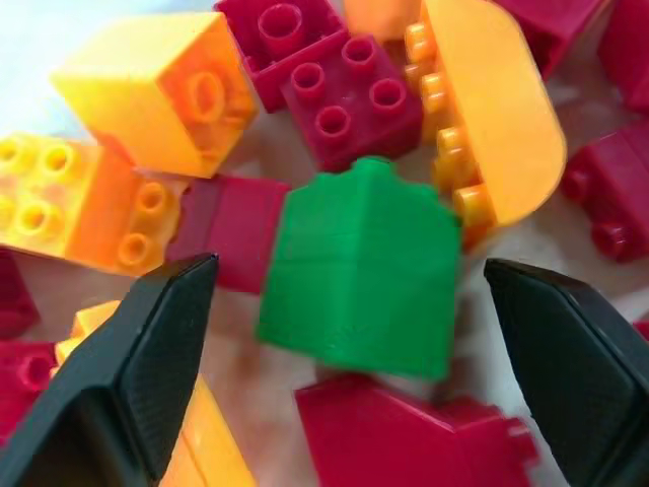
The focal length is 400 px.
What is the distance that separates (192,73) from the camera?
0.092 meters

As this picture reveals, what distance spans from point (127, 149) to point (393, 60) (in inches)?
3.12

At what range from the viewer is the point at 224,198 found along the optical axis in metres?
0.108

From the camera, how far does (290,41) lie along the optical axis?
0.360ft

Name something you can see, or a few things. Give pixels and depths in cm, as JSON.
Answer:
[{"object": "green block", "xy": [359, 274], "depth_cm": 7.9}]

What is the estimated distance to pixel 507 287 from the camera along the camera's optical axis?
8.8 centimetres

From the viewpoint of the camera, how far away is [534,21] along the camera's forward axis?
9.4cm

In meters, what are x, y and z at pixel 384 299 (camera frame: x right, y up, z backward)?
(0.012, -0.011, -0.081)

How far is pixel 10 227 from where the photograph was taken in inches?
3.88

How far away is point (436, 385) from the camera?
0.101 metres

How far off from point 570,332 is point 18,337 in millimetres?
141

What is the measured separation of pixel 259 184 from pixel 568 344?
0.079m

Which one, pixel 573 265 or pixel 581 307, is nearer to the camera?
pixel 581 307

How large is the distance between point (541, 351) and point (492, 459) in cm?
2.4

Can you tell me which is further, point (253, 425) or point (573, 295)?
point (253, 425)

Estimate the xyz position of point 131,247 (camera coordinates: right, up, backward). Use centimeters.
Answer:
(-5.3, -0.1, -10.8)

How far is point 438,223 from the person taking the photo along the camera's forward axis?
0.292 ft
